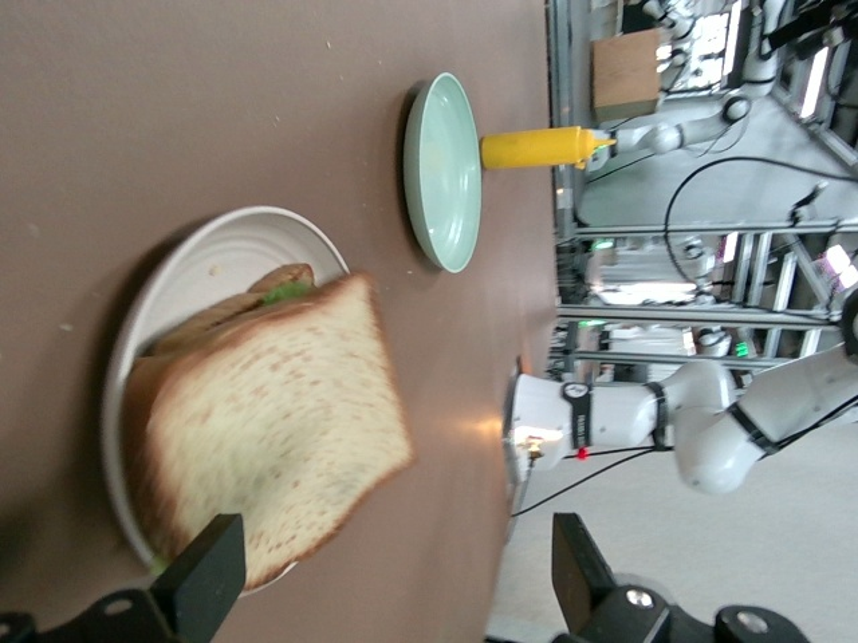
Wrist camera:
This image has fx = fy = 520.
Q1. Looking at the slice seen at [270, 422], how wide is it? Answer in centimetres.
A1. 13.9 centimetres

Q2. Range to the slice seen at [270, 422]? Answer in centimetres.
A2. 23.0 centimetres

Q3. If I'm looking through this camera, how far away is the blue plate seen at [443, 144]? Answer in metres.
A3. 0.563 metres

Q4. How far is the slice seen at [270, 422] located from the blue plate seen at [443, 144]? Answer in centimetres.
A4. 41.9 centimetres

